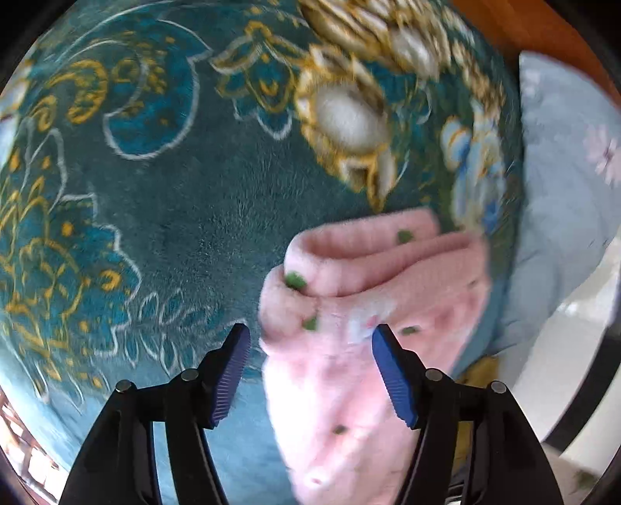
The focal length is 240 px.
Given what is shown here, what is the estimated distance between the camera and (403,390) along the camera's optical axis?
0.236ft

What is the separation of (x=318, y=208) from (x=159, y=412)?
0.14 meters

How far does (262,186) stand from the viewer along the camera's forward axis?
13.1 centimetres

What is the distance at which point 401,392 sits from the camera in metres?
0.07

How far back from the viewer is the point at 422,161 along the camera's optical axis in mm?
176

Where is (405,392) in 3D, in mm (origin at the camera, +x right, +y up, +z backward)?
(34, -44, -69)

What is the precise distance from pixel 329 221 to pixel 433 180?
0.12 m

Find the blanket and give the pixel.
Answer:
[175, 218]

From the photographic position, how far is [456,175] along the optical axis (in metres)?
0.20

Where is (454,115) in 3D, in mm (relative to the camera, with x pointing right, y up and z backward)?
(157, 161, -182)

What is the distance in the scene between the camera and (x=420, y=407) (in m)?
0.06

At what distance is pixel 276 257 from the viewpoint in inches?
5.79

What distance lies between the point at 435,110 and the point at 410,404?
0.792ft

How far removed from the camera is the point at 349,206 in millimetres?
158

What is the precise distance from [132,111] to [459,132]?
288 mm
